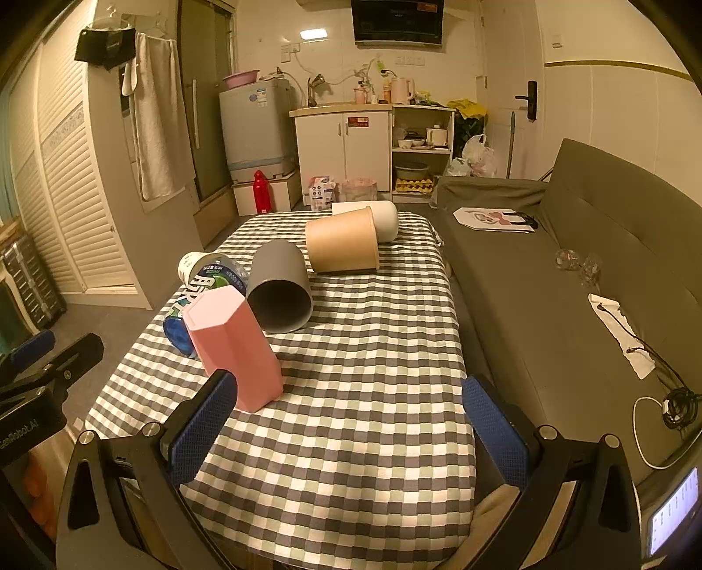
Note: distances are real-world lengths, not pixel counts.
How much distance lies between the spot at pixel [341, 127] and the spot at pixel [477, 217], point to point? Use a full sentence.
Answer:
The distance separating the spot at pixel [341, 127] and the spot at pixel [477, 217] is roughly 1.28 m.
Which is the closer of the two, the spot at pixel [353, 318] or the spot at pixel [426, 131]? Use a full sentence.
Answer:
Depth-wise, of the spot at pixel [353, 318] and the spot at pixel [426, 131], the nearer is the spot at pixel [353, 318].
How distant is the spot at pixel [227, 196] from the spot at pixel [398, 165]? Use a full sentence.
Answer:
The distance from the spot at pixel [398, 165] to the spot at pixel [227, 196] is 1.37 m.
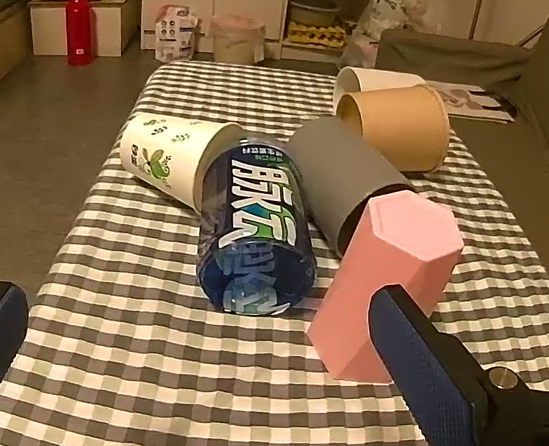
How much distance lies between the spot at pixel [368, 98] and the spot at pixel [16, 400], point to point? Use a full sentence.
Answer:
The distance separating the spot at pixel [368, 98] and the spot at pixel [16, 400] is roughly 0.35 m.
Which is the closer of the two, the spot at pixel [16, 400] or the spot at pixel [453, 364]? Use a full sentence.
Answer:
Depth-wise, of the spot at pixel [16, 400] and the spot at pixel [453, 364], the nearer is the spot at pixel [453, 364].
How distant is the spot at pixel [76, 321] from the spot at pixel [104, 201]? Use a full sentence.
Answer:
The distance from the spot at pixel [104, 201] to the spot at pixel [76, 321] is 0.11 m.
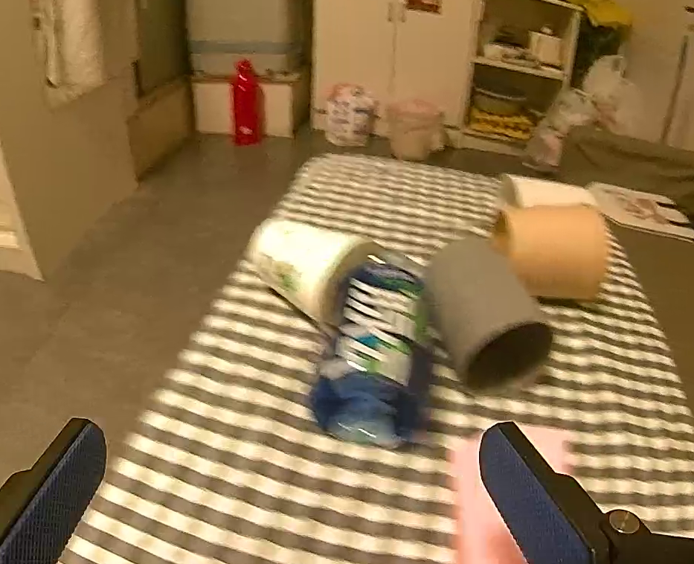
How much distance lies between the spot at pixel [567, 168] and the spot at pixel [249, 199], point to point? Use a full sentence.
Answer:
The distance separating the spot at pixel [567, 168] and the spot at pixel [249, 199] is roughly 1.03 m.
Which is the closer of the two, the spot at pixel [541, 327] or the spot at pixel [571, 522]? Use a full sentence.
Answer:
Depth-wise, of the spot at pixel [541, 327] and the spot at pixel [571, 522], the nearer is the spot at pixel [571, 522].
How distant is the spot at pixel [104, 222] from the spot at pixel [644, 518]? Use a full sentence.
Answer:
The distance from the spot at pixel [644, 518] to the spot at pixel [104, 222] is 1.56 m.
